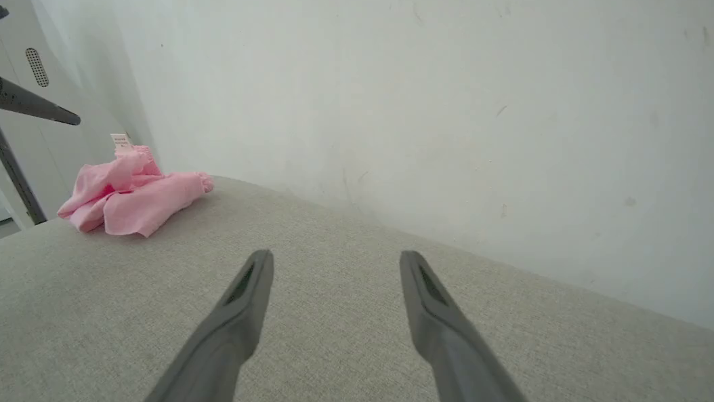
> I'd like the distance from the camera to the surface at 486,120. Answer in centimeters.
43.0 centimeters, roughly.
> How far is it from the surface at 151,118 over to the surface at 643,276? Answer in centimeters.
About 114.4 centimeters apart.
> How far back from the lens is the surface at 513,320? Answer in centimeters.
It's 23.1 centimeters away.
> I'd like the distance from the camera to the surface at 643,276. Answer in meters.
0.373 meters or so.
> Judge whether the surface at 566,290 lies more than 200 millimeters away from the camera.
Yes.
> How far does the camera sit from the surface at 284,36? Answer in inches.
Somewhere near 22.7 inches.
